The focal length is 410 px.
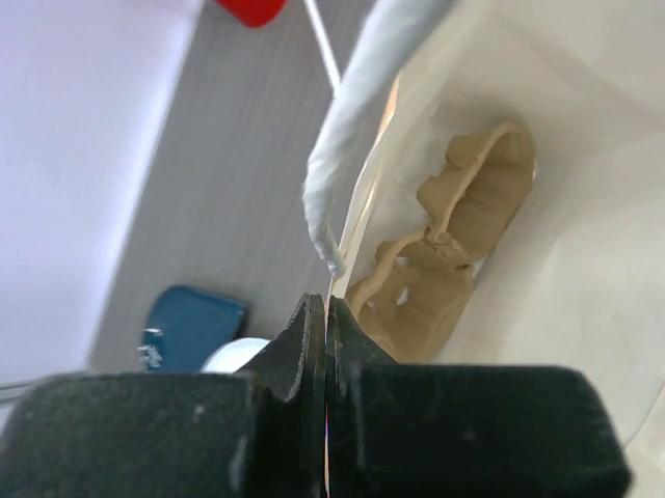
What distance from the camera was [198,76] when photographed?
2.054ft

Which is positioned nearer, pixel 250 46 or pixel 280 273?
pixel 280 273

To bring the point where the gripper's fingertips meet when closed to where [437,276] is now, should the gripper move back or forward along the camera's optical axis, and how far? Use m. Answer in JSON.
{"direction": "forward", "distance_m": 0.157}

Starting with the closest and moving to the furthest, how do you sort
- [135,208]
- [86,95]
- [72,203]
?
[86,95] → [72,203] → [135,208]

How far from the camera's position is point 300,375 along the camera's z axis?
75 mm

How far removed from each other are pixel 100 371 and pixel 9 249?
0.249 meters

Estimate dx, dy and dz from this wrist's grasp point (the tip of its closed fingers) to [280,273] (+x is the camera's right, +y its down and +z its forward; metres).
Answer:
(-0.063, 0.009, 0.357)

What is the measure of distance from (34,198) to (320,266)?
0.454m

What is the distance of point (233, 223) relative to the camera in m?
0.557

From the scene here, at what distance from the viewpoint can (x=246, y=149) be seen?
556mm

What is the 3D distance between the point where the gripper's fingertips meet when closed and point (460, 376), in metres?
0.116

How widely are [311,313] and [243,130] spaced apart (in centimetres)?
49.5

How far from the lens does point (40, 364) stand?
697mm

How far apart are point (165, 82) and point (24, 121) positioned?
21.3cm

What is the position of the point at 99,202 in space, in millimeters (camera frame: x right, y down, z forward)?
(-388, -80, 671)

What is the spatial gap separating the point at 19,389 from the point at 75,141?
0.418 metres

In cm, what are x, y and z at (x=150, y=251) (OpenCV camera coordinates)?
(-29.6, 0.1, 65.5)

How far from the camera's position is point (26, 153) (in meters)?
0.569

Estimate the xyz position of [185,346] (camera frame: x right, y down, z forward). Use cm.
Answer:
(-20.2, 12.9, 55.4)

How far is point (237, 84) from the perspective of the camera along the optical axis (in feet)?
1.895

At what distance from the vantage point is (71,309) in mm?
702

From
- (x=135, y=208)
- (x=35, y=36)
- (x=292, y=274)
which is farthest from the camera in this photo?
(x=135, y=208)

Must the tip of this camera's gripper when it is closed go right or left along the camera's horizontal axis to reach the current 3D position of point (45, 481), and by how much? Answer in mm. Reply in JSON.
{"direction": "left", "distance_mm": 17}

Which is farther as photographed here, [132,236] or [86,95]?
[132,236]

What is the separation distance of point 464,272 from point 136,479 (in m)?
0.291

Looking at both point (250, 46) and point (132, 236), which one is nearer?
point (250, 46)

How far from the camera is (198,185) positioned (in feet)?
1.981
